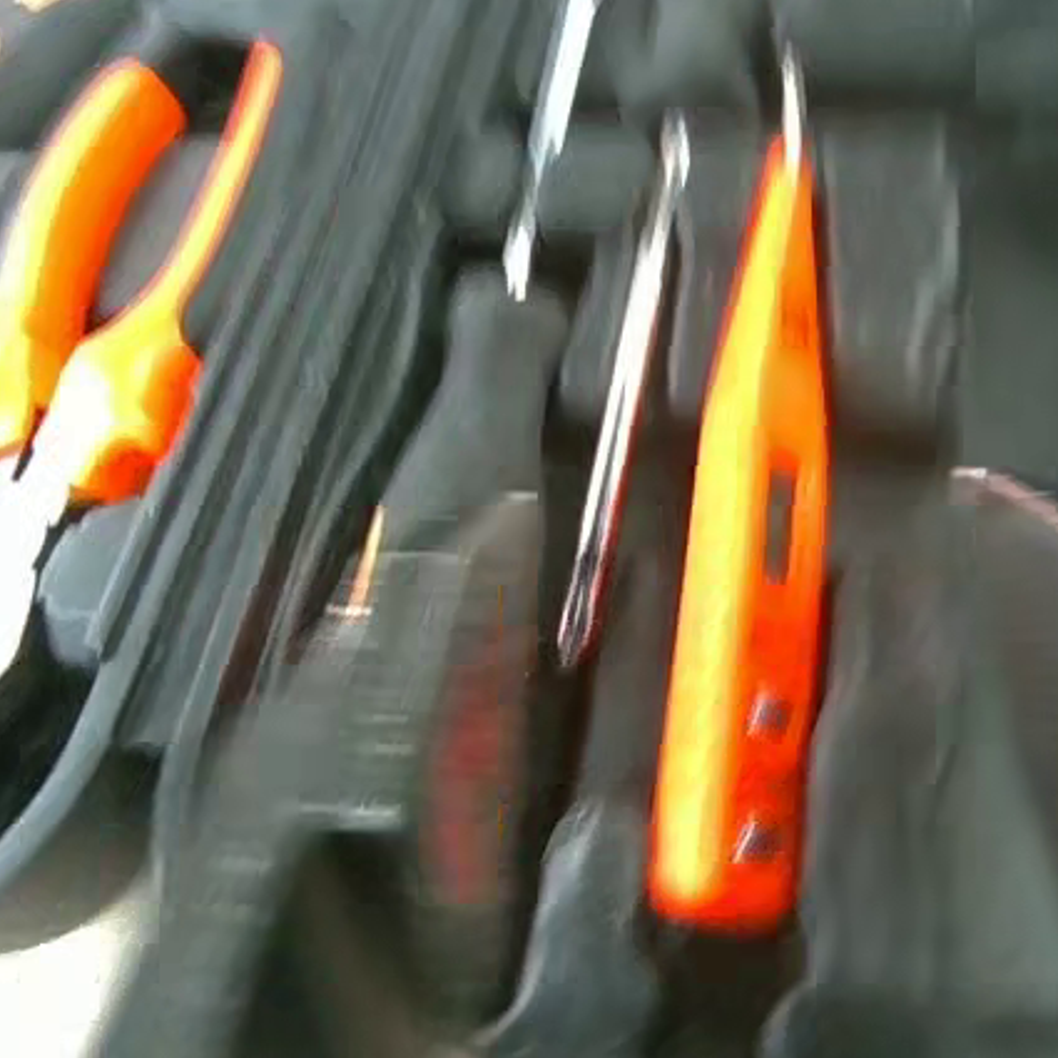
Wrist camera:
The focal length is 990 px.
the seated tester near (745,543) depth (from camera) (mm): 119
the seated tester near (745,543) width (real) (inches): 0.7
